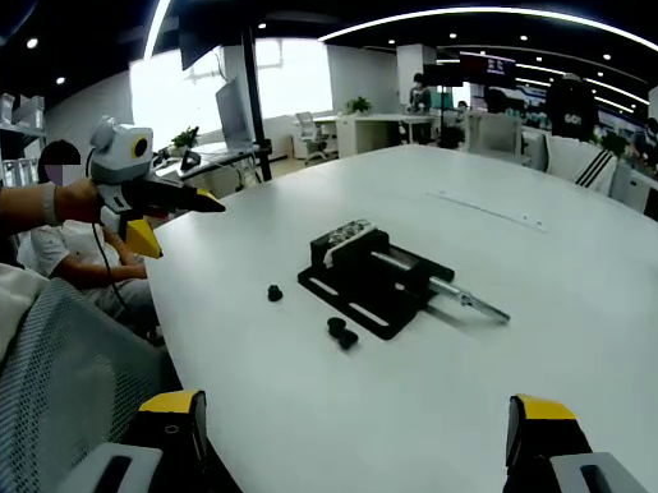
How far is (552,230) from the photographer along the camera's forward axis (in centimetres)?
38.6

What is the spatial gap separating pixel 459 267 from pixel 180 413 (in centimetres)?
34.3

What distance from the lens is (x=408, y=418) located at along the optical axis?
0.169m

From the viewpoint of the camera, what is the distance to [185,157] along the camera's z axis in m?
0.752

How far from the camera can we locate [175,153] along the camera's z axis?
2.723 m

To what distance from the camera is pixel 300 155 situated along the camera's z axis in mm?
4930

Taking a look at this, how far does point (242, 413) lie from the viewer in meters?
0.188

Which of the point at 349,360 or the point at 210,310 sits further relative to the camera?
the point at 210,310

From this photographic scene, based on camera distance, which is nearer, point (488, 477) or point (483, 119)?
point (488, 477)

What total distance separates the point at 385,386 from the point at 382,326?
0.065 m

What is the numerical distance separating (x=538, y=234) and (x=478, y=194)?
0.663ft

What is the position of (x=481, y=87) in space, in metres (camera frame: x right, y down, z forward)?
(1.668, -1.867, 2.342)

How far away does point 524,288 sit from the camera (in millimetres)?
273

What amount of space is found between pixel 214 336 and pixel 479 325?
0.286 m

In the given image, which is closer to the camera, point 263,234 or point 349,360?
point 349,360

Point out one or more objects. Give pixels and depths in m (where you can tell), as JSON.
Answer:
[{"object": "grey mesh chair", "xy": [44, 392]}, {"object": "vise", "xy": [377, 275], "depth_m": 0.295}]

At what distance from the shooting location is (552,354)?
0.597 feet

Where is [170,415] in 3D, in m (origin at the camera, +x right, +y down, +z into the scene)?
(-0.061, 0.061, 0.073)
